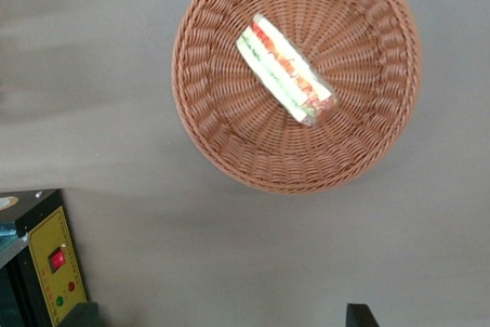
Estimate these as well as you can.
(1) Tell me the up/down offset of the sandwich at (285, 70) relative to the end effector's line of sight in the wrist image.
Solution: Up: 4.5 inches
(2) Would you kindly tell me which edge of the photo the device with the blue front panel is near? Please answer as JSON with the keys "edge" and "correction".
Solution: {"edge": "left", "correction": "The front panel is yellow, not blue."}
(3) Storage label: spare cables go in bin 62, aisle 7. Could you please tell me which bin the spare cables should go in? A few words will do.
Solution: Bin 62.
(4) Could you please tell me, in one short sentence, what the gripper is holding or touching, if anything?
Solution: The gripper does not appear to be holding or touching anything.
(5) How far forward until the jaws are level with the sandwich at (285, 70)?
Solution: 12.5 inches
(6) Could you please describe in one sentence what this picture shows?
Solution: A round woven reddish-brown basket holding what looks like a wrapped sandwich sits on a plain grey surface, with part of a black and yellow device at the left edge.
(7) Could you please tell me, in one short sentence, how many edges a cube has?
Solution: A cube has twelve edges.
(8) Would you say the round reddish-brown basket at (221, 132) is less than 6.6 inches from the gripper's fingertips? (Y/N)
Solution: N
(9) Q: lateral offset of the sandwich at (285, 70) from the end effector's fingertips.
Solution: Right: 1.7 inches
